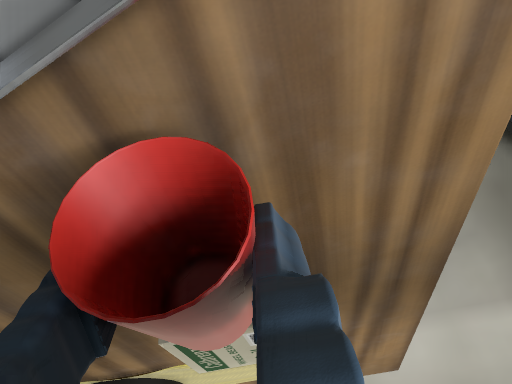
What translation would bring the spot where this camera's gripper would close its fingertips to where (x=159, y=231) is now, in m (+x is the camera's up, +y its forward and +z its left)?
(0.002, 0.008, 0.050)

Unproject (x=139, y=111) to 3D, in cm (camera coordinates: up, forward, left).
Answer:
(3.9, 18.7, 5.6)

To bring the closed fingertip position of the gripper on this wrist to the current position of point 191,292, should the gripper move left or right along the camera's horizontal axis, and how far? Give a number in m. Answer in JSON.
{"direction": "left", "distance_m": 0.038}

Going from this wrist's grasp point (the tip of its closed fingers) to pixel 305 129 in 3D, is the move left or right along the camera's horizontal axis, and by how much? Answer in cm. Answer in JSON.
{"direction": "right", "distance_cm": 2.6}

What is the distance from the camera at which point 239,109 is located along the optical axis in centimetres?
19.3

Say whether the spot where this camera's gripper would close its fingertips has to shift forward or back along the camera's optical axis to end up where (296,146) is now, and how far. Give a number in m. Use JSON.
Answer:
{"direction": "forward", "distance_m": 0.026}

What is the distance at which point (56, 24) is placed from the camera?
140 mm

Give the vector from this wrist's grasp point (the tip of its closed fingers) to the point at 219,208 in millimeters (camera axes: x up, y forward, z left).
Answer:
(15, -3, 18)

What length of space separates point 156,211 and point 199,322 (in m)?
0.069

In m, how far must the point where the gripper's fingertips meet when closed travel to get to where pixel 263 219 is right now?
0.028

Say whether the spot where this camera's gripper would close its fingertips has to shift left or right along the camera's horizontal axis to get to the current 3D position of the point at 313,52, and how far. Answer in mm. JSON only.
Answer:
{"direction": "right", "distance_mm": 25}

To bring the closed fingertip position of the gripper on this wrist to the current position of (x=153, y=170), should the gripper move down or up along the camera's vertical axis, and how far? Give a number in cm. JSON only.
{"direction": "up", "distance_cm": 3.2}

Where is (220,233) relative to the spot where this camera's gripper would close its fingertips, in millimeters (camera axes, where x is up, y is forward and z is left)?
(0, 18, 20)

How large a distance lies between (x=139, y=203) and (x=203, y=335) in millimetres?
66

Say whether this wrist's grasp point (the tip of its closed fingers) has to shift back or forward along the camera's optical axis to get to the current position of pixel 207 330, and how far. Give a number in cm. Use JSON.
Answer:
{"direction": "back", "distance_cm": 3.6}

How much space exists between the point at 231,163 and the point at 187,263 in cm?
10.6

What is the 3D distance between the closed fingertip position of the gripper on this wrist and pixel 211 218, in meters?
0.027

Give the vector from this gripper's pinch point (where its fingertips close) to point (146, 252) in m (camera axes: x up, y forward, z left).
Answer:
(-0.008, 0.008, 0.057)

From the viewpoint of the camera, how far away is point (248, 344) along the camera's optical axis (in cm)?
31.2

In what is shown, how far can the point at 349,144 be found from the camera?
0.222 metres
